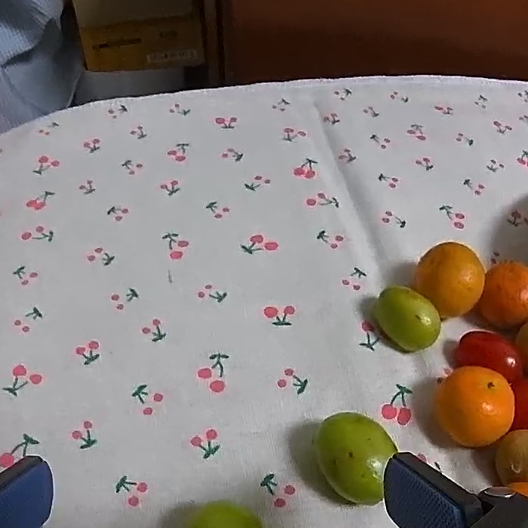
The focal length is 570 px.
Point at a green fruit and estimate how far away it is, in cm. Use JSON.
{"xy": [354, 446], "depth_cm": 19.0}
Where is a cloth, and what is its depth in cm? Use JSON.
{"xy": [149, 286], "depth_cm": 27.0}
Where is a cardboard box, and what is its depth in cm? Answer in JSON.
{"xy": [136, 13], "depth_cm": 50.8}
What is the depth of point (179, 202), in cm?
30.7
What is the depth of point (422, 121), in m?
0.350
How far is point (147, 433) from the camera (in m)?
0.222
